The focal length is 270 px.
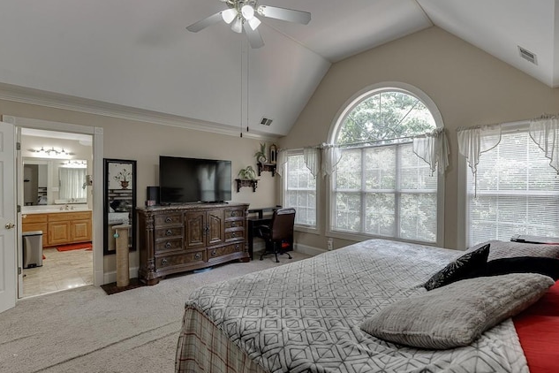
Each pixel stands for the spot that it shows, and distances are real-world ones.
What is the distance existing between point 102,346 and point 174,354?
26.2 inches

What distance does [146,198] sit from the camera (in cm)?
433

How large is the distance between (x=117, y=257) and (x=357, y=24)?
4.62m

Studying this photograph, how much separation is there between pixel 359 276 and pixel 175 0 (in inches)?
133

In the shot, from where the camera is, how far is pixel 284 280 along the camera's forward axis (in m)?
1.90

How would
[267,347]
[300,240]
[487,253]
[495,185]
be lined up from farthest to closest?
[300,240]
[495,185]
[487,253]
[267,347]

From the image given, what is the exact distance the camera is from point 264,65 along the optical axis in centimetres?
437

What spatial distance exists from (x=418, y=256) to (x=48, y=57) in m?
4.41

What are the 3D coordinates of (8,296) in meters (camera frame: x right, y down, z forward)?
(-3.09, 1.25, 3.09)

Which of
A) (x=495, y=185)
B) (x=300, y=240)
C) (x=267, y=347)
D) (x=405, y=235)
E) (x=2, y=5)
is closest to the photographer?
(x=267, y=347)

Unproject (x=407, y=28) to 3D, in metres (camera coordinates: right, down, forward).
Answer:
(1.85, -2.28, 3.94)

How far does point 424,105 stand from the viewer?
13.3 ft

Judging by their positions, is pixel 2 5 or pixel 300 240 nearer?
pixel 2 5

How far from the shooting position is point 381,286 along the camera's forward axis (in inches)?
70.1

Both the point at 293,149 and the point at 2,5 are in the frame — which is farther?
the point at 293,149

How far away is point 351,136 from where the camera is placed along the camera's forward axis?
4882 millimetres

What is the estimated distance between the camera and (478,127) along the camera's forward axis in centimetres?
347

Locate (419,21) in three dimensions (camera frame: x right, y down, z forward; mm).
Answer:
(1944, -2282, 3764)

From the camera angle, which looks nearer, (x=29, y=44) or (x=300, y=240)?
(x=29, y=44)

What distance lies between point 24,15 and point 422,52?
15.7 ft

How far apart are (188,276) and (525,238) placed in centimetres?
429

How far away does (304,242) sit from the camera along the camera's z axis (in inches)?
221

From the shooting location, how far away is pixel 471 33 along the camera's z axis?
10.5ft
